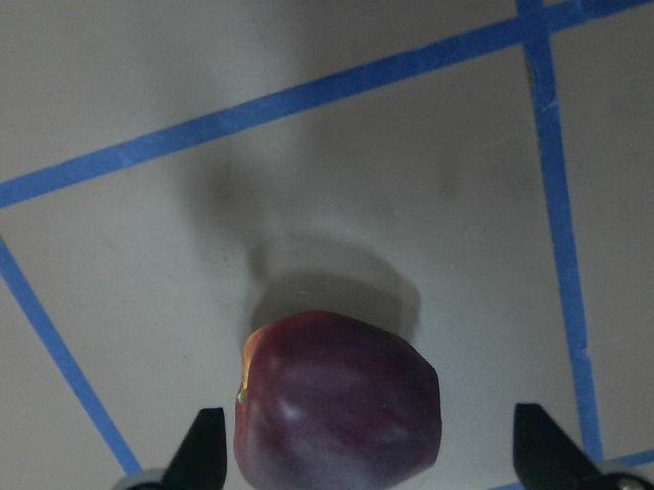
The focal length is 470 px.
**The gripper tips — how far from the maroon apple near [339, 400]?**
1.1 centimeters

